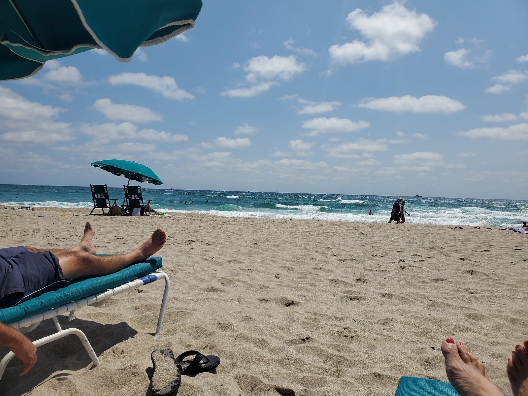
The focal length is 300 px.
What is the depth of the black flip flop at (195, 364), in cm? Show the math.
Edges: (177, 367), (218, 357)
Physical span ≈ 25.5 cm
Apparent span = √((218 − 177)² + (367 − 357)²) = 42 px
Depth = focal length × physical span / apparent span = 300 × 25.5 / 42 = 182.1 cm
